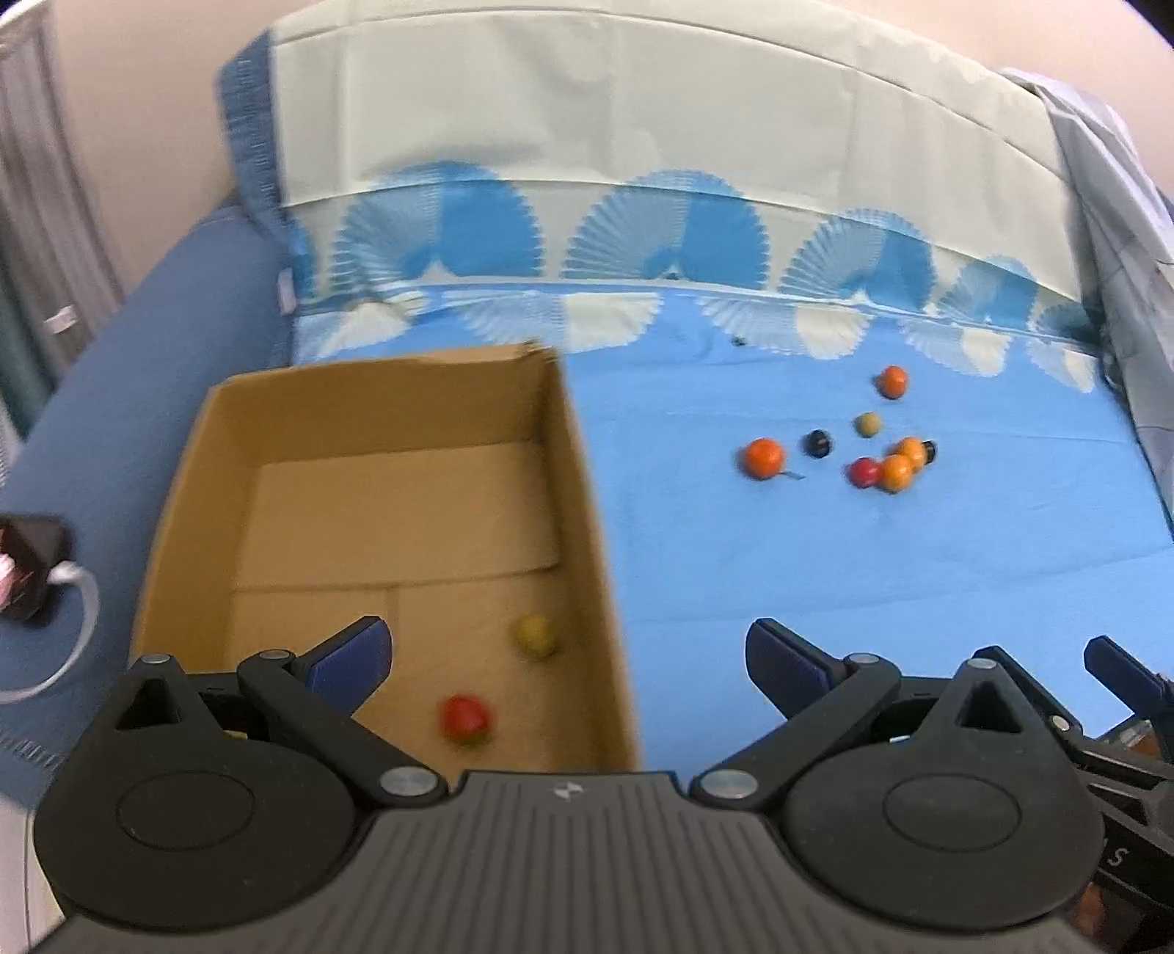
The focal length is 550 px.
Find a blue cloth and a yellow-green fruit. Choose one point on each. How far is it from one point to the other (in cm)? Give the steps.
Blue cloth: at (119, 428), depth ≈ 31.5 cm
Yellow-green fruit: at (536, 641), depth ≈ 34.8 cm
Offset across the image ≈ 36.2 cm
Depth offset = 34.8 - 31.5 = 3.3 cm
Distance = √(offset across the image² + depth offset²) = √(36.2² + 3.3²) = 36.4 cm
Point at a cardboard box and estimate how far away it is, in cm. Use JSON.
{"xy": [422, 492], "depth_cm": 43.9}
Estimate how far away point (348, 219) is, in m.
0.547
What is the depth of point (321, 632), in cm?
35.7
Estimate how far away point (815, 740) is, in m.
0.068
